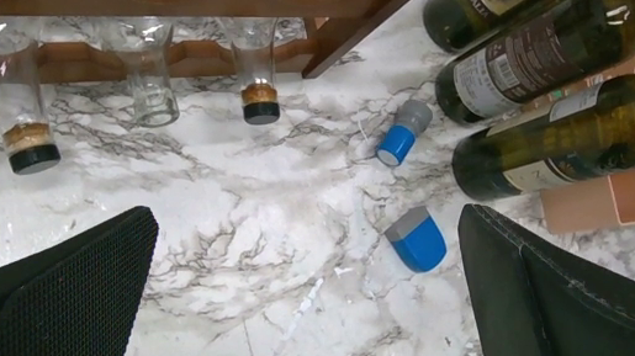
Q1. From the camera's view, can you rule out the wine bottle @ (582, 32) being to the left of the small blue plastic cap @ (397, 143)?
A1. yes

Q2. Should someone behind the camera, looking the same way, grab the wine bottle @ (582, 32) with their left or right hand to avoid reaching across their body?
A2. right

Q3. If someone viewed this photo upside down, would the wine bottle @ (582, 32) look higher than the small blue plastic cap @ (397, 143) to them?
A3. no

